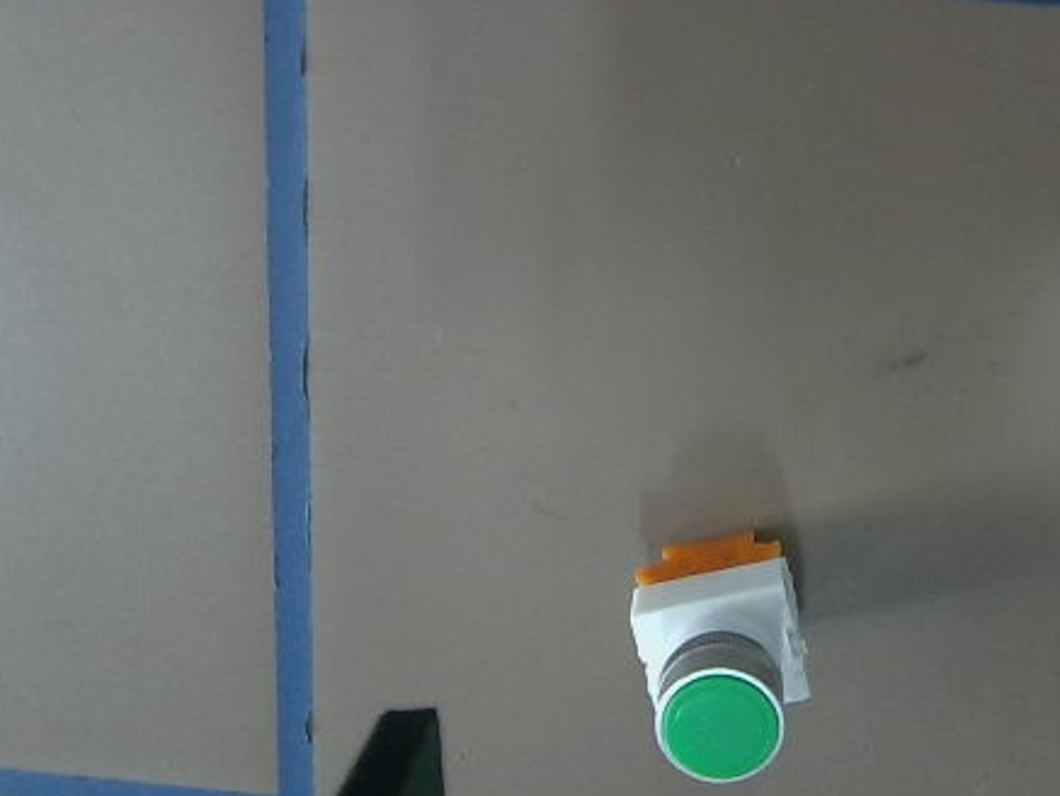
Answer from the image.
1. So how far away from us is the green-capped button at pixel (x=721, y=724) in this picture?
~23.0 cm.
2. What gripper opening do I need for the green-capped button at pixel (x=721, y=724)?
~2.5 cm.
